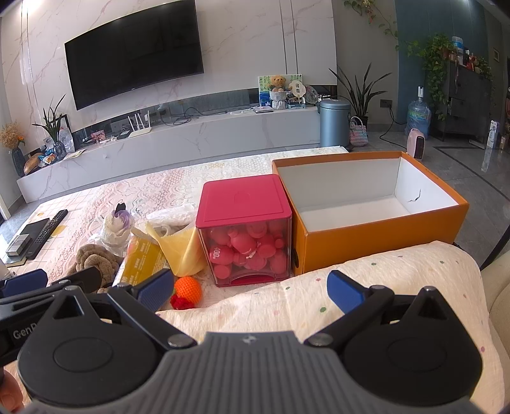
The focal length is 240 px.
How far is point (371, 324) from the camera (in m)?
0.065
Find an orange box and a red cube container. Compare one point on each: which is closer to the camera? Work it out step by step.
Orange box: pixel (358, 204), depth ~ 48.5 cm
Red cube container: pixel (243, 217), depth ~ 28.7 cm
Comparison: 28.7 < 48.5
Closer to the camera: red cube container
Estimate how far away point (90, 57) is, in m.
1.305
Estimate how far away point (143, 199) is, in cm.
59.3
